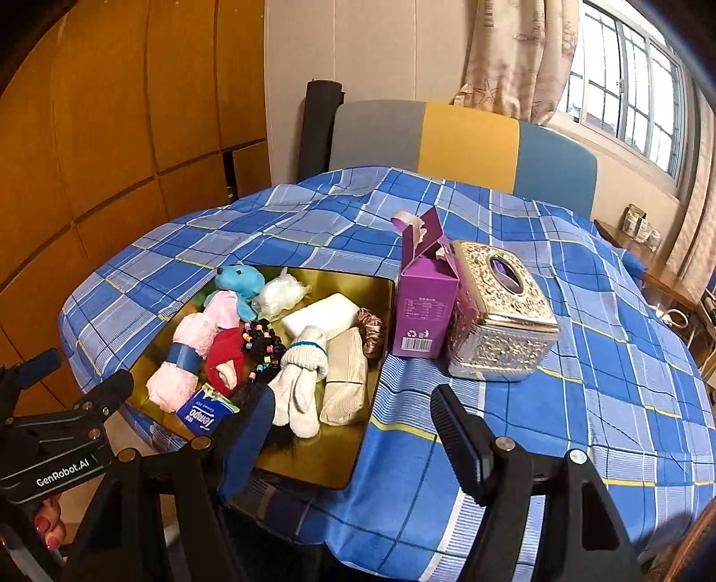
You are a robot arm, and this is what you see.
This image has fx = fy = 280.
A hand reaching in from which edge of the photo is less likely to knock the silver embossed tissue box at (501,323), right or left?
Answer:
left
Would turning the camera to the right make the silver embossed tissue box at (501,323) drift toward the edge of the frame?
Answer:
no
